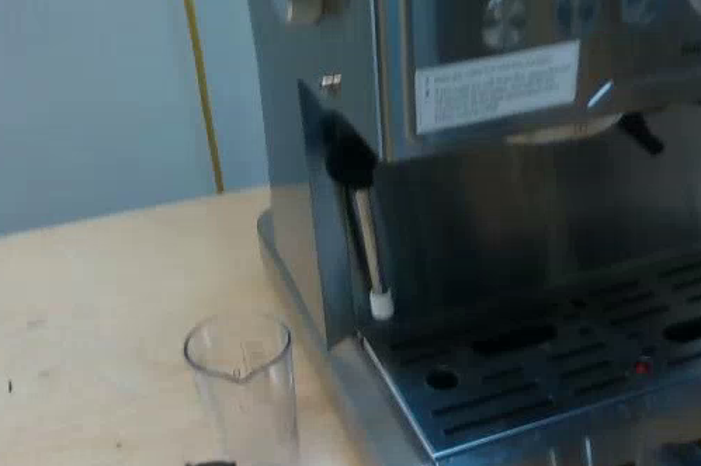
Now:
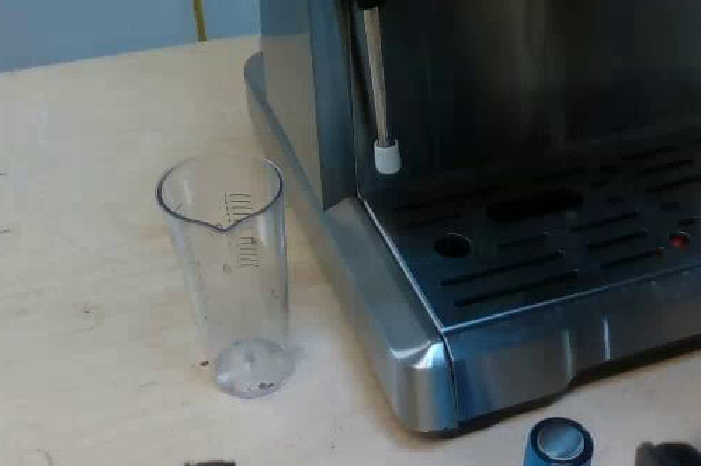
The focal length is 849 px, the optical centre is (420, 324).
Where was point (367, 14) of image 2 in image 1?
[359, 195]
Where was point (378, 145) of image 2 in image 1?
[373, 293]
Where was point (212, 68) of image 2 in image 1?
[229, 217]
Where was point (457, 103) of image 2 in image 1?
[442, 253]
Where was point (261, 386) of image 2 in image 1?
out of view
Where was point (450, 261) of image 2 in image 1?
[440, 392]
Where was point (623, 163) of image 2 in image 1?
[592, 297]
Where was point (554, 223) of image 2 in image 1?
[531, 354]
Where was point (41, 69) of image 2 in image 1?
[76, 224]
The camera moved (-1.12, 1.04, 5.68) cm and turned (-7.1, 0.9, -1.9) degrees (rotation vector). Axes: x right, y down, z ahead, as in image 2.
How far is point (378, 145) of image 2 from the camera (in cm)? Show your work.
In image 1: (373, 293)
Lens distortion: small
Corrected for the turn = (373, 293) rotated by (7.1, -0.9, 1.9) degrees = (362, 185)
Shift in y = 185 - 145 = 40 px
Pixels from centre = 185 - 324 = -139 px
Depth = (focal length × move down - pixels from centre × move ahead) / shift = (849 × 1.04 - (-139) × 5.68) / 40 = (882.96 - (-789.52)) / 40 = 1672.48 / 40 = 41.8 cm
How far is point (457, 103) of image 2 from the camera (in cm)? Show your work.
In image 1: (442, 253)
Lens distortion: small
Corrected for the turn = (442, 253) rotated by (7.1, -0.9, 1.9) degrees = (433, 146)
Shift in y = 146 - 103 = 43 px
Pixels from centre = 146 - 324 = -178 px
Depth = (focal length × move down - pixels from centre × move ahead) / shift = (849 × 1.04 - (-178) × 5.68) / 43 = (882.96 - (-1011.04)) / 43 = 1894 / 43 = 44.0 cm
